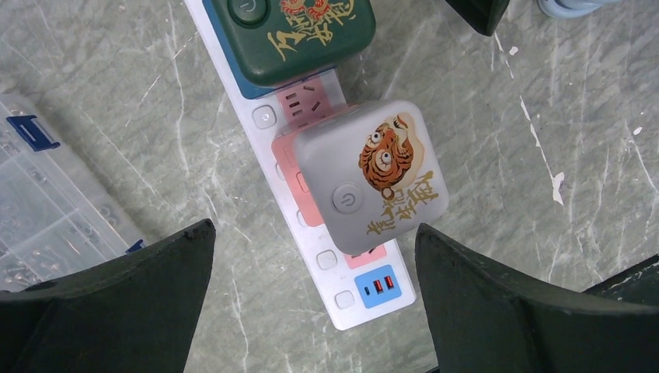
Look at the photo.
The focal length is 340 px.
Is the spot at pixel 493,274 nearer to the camera than the spot at pixel 28,135, or the other way round? -> The spot at pixel 493,274.
Is the spot at pixel 254,265 nearer to the camera than the spot at pixel 102,57, or the other way round? -> The spot at pixel 102,57.
How far back from the lens is the spot at pixel 171,160, in cm? Roughly is fine. -> Approx. 28 cm.
Compute the norm of the vector from the spot at pixel 28,135 to the spot at pixel 254,265. Answer in cm. Roughly is fine. -> Approx. 20 cm.
How far is the spot at pixel 134,142 from me, looking through this camera, in cm? Roughly is fine. -> Approx. 28 cm.
